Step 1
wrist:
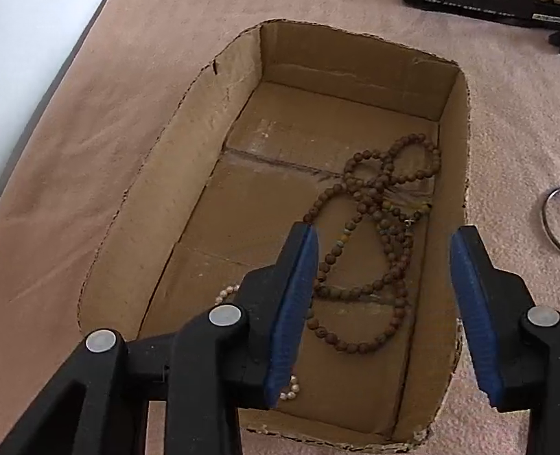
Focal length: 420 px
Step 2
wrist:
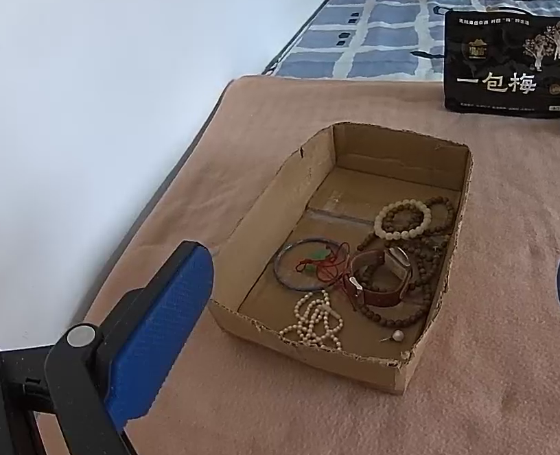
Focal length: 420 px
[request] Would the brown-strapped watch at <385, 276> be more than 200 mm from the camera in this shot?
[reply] yes
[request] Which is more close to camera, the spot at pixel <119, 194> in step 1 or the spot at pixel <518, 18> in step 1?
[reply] That's the spot at pixel <119, 194> in step 1.
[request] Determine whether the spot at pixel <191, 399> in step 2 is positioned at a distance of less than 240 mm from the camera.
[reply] no
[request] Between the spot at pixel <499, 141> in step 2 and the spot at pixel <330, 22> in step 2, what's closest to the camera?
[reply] The spot at pixel <499, 141> in step 2.
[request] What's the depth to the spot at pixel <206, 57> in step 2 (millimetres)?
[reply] The spot at pixel <206, 57> in step 2 sits about 601 mm away.
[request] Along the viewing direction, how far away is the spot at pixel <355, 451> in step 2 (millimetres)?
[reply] I'd say 275 mm.
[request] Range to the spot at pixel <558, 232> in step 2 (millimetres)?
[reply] Its depth is about 361 mm.
